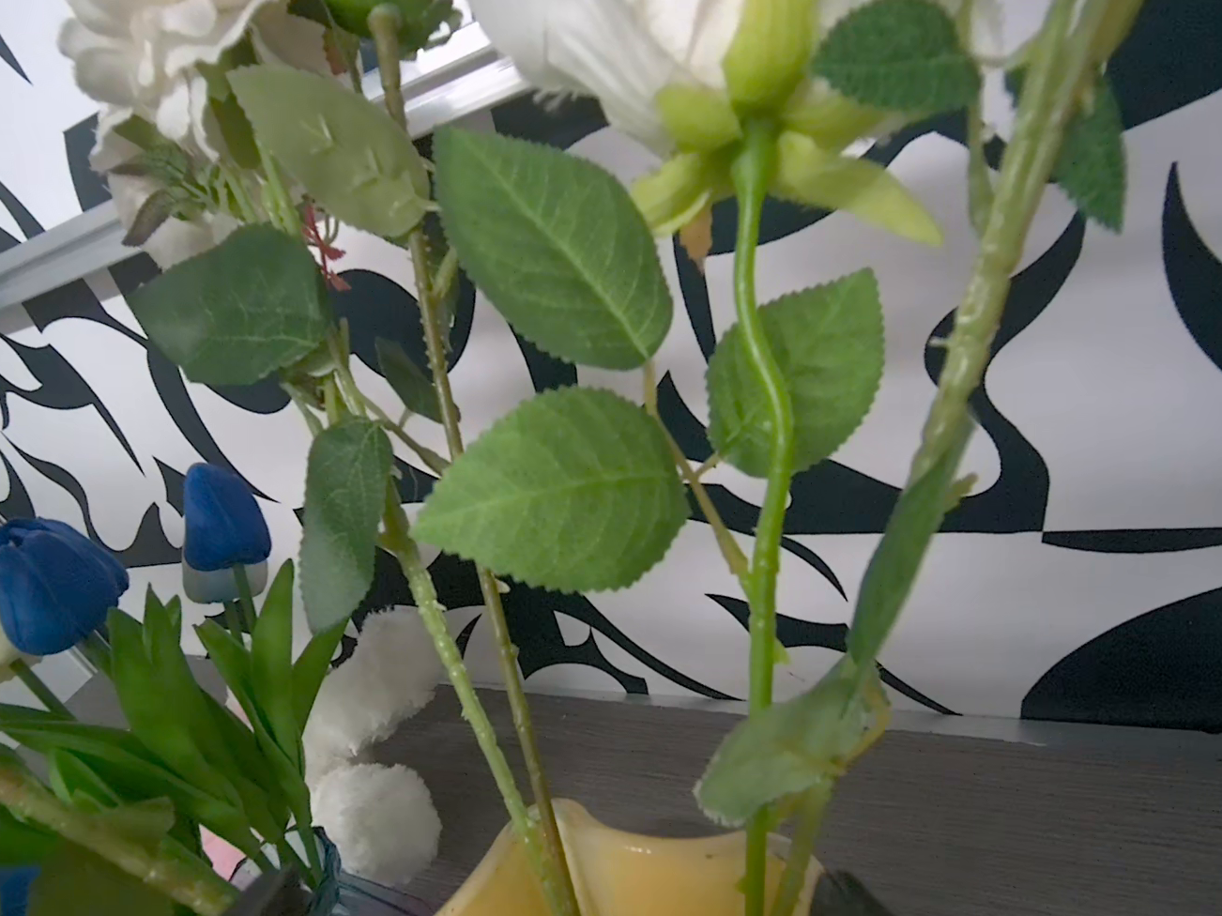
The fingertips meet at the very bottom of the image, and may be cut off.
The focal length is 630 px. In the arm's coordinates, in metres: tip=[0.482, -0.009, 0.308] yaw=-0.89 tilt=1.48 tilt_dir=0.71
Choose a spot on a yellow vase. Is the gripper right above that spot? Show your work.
Yellow vase: pixel (676, 913)
Where the gripper would land: below the picture
Error right in the picture ≈ 0.002 m
Error up in the picture ≈ 0.041 m
Picture right, in the arm's axes = (cos(yaw), sin(yaw)) = (cos(-0.89), sin(-0.89)) = (0.629, -0.777)
Picture up, in the arm's axes = (-sin(yaw), cos(yaw)) = (0.777, 0.629)
Move = error right × picture right + error up × picture up = 0.002 × (0.629, -0.777) + 0.041 × (0.777, 0.629) = (0.033, 0.024) m
Target = tip + move = (0.482, -0.009) + (0.033, 0.024) = (0.515, 0.015) m
Length of the move = √(0.033² + 0.024²) = 0.041 m
Lined up (within 0.02 m)? 0.041 ≥ 0.02, so no
